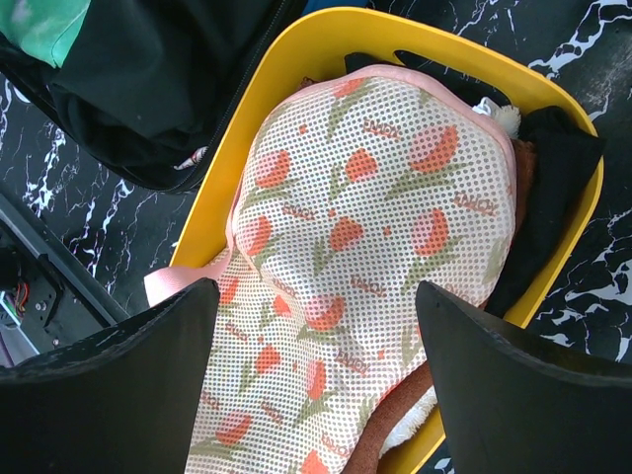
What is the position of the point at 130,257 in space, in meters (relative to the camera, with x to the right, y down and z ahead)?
(-0.233, 0.020, 0.473)

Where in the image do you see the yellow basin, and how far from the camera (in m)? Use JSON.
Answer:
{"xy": [296, 49], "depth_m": 0.251}

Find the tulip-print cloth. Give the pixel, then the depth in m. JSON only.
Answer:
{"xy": [365, 227], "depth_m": 0.236}

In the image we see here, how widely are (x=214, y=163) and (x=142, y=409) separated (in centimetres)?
20.2

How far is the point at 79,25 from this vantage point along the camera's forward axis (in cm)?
32.3

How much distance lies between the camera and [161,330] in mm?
98

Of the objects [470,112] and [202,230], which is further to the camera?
[202,230]

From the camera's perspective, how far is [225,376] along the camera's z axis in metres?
0.284

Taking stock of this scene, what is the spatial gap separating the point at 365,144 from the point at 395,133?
19 mm

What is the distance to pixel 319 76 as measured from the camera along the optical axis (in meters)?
0.277

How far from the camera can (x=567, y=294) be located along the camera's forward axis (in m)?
0.285

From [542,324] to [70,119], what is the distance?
0.383m

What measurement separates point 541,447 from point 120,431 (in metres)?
0.081

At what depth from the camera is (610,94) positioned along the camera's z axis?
10.55 inches

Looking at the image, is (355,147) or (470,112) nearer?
(470,112)

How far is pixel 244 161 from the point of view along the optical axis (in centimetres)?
28.1

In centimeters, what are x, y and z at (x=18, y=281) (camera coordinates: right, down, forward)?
(-44.0, 5.9, 55.7)

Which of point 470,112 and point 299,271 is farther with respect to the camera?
point 299,271

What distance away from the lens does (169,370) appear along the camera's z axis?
10.2 centimetres
